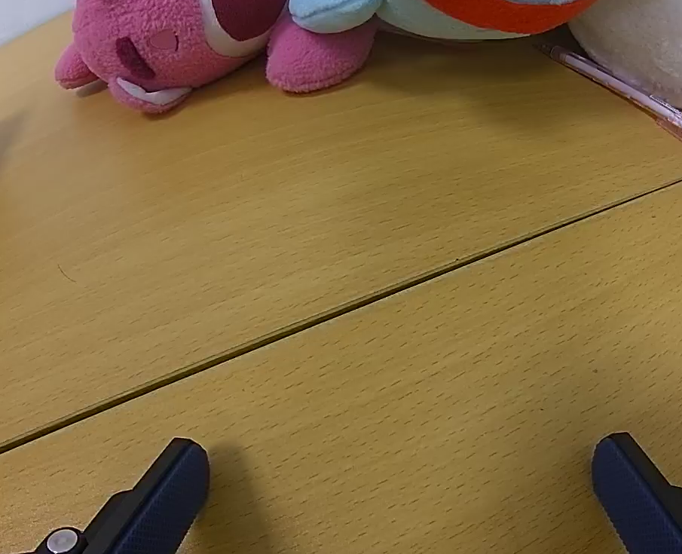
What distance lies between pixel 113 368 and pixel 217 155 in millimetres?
109

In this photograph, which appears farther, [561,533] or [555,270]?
[555,270]

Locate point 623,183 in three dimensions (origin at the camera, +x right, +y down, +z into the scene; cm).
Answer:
(11.7, -4.2, 16.7)

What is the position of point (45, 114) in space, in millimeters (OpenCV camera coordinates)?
(-224, -123, 282)

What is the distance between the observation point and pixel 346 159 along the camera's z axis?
0.19 meters

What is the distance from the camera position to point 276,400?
0.12 meters

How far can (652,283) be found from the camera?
0.13 meters

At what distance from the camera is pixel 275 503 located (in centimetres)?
10.7

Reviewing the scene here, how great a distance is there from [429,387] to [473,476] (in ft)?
0.09

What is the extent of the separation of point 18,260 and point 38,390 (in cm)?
7.9

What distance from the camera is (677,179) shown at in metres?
0.17

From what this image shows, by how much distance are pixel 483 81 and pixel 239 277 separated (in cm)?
16.8

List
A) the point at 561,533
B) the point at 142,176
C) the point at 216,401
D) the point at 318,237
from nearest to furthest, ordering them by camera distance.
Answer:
1. the point at 561,533
2. the point at 216,401
3. the point at 318,237
4. the point at 142,176

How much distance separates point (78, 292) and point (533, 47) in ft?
0.94

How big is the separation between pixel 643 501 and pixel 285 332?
10.7cm

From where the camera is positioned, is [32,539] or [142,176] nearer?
[32,539]

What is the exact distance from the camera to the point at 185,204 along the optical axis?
0.606 ft

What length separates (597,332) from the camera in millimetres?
125

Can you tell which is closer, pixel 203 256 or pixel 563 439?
pixel 563 439

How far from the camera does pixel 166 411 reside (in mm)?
126

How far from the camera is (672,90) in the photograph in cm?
19.0

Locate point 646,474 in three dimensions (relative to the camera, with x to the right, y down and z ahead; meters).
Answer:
(0.064, 0.042, 0.077)

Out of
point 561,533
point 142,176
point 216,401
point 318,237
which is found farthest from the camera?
point 142,176
